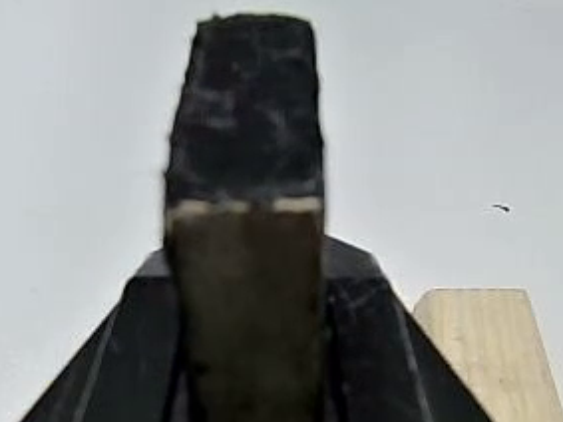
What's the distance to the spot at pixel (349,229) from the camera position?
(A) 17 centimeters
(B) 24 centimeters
B
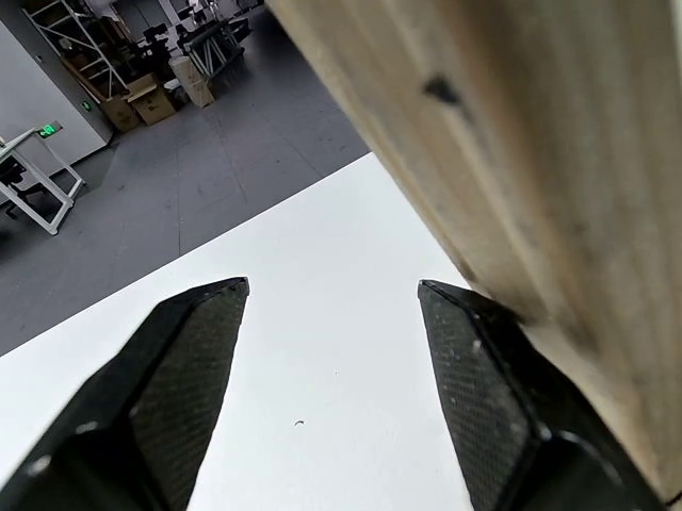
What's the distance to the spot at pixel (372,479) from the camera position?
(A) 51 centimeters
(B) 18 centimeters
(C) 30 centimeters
B
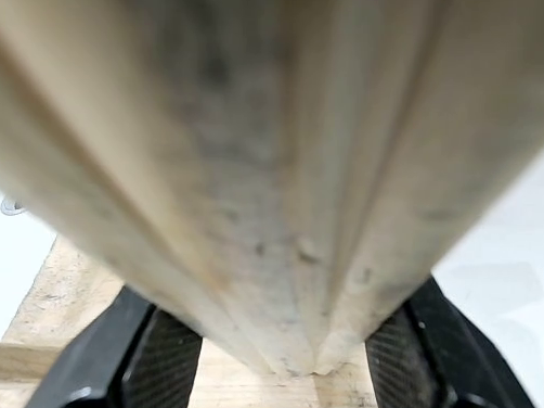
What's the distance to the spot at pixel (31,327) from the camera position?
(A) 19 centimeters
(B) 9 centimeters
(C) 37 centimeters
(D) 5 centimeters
A
